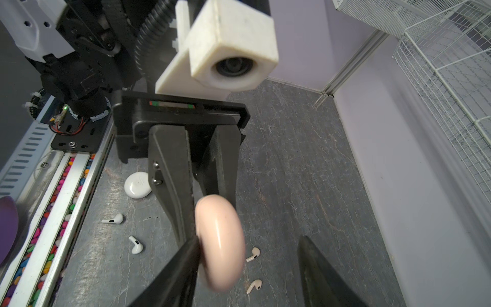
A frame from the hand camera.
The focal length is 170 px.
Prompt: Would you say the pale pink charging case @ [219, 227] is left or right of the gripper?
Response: Left

